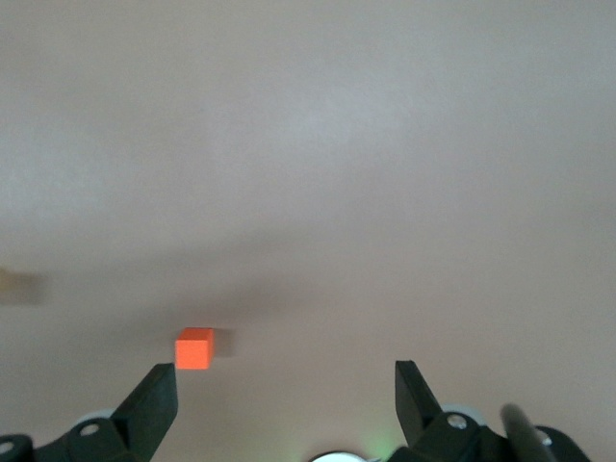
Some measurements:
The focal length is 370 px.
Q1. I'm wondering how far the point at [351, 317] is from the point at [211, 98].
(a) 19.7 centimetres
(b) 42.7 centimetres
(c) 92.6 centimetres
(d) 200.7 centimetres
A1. (b) 42.7 centimetres

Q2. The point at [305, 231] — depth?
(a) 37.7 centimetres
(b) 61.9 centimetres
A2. (b) 61.9 centimetres

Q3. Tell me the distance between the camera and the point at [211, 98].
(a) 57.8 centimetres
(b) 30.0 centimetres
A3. (a) 57.8 centimetres

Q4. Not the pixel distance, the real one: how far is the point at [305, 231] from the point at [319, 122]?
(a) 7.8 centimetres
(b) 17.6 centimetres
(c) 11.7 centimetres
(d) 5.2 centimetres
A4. (b) 17.6 centimetres

